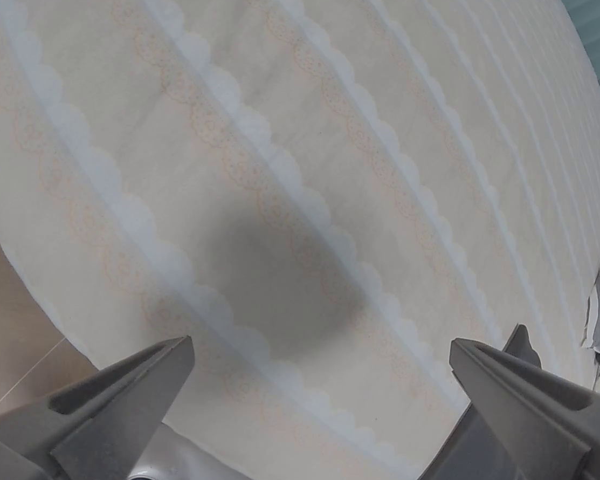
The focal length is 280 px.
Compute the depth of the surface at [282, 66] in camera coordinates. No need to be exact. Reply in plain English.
Approximately 148 mm.
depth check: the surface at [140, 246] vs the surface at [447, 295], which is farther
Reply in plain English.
The farther one is the surface at [447, 295].
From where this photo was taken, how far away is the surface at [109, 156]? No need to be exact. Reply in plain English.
It's roughly 115 mm from the lens.
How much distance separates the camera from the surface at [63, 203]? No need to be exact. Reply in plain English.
About 109 mm from the camera.
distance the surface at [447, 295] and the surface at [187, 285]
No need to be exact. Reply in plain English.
My estimate is 185 mm.
